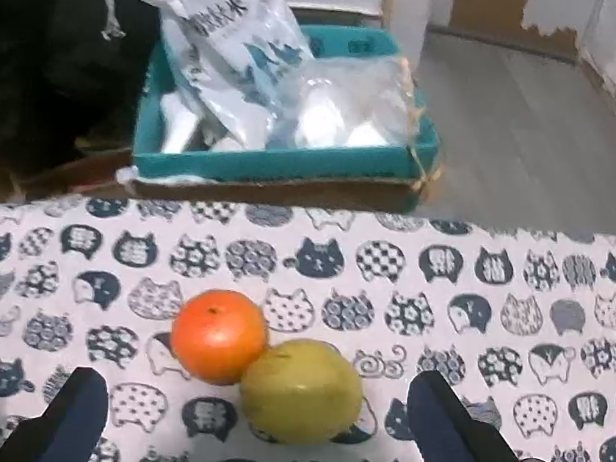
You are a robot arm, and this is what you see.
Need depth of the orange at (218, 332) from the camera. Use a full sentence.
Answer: The orange at (218, 332) has a depth from the camera of 29 cm.
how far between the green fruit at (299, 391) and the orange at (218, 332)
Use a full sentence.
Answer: The orange at (218, 332) lies at a distance from the green fruit at (299, 391) of about 7 cm.
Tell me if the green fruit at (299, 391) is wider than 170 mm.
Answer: no
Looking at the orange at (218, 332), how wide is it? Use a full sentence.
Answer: The real-world width of the orange at (218, 332) is close to 6 cm.
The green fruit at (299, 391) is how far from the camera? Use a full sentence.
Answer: Along the camera's viewing axis, the green fruit at (299, 391) is 26 cm out.
